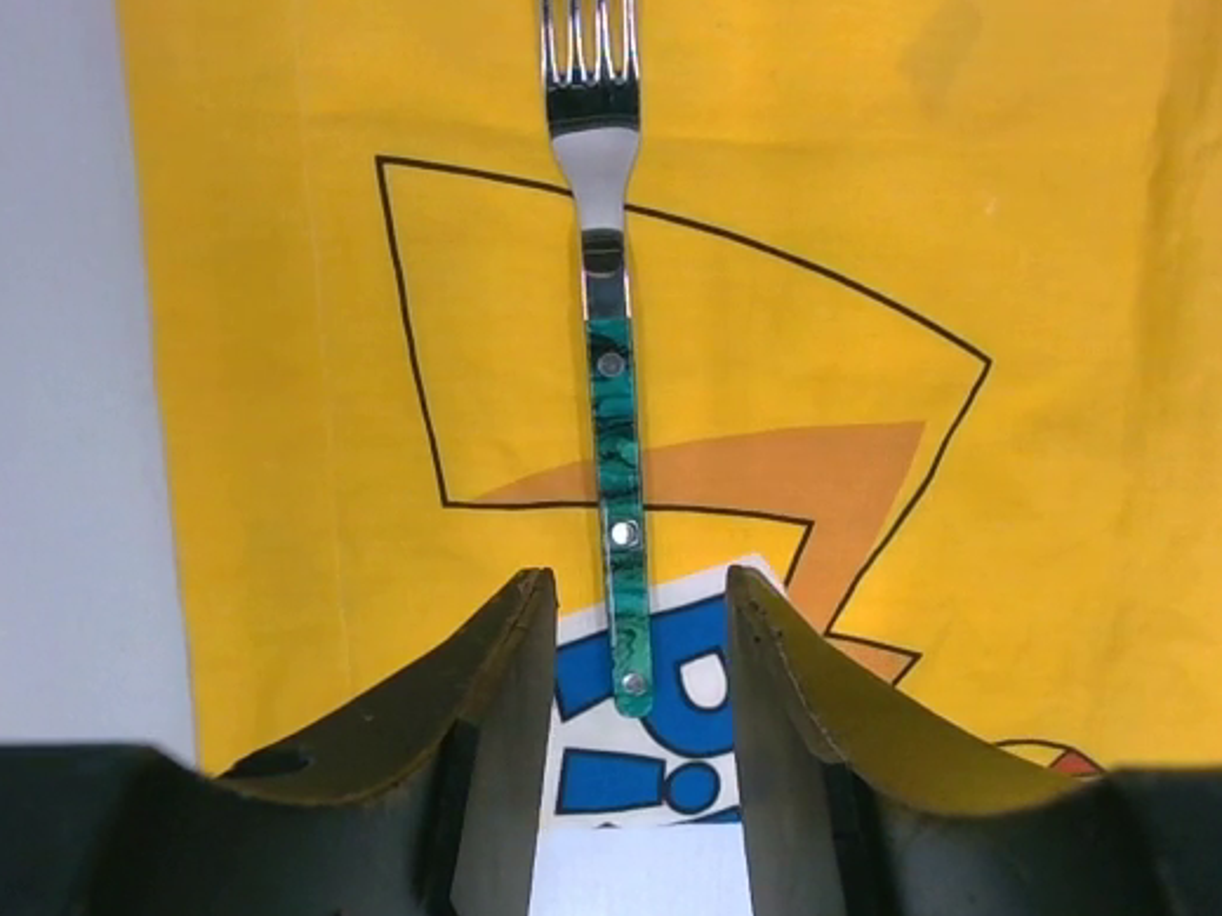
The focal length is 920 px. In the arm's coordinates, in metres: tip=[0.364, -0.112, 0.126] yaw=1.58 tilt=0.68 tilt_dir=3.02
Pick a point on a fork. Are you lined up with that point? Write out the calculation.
Fork: pixel (613, 377)
Where the gripper would land if lowered straight down: (603, 472)
Gap right in the picture ≈ 0.002 m
Gap up in the picture ≈ 0.026 m
Picture right, in the arm's axes = (cos(yaw), sin(yaw)) = (cos(1.58), sin(1.58)) = (-0.009, 1.000)
Picture up, in the arm's axes = (-sin(yaw), cos(yaw)) = (-1.000, -0.009)
Move = gap right · picture right + gap up · picture up = 0.002 · (-0.009, 1.000) + 0.026 · (-1.000, -0.009) = (-0.026, 0.002) m
New position = tip + move = (0.364, -0.112) + (-0.026, 0.002) = (0.338, -0.110) m
Length of the move = √((-0.026)² + 0.002²) = 0.026 m
Lined up (within 0.02 m)? 0.026 ≥ 0.02, so no
